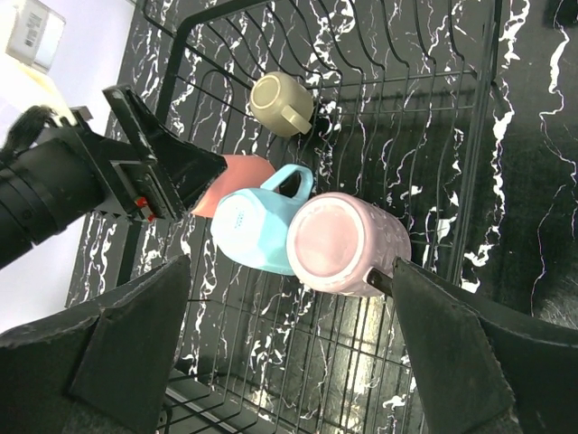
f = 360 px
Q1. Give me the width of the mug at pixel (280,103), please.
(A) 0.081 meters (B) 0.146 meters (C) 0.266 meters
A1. A

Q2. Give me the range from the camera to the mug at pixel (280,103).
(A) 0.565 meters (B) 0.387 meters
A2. B

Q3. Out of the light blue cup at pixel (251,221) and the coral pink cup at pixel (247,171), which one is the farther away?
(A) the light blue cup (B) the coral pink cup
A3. B

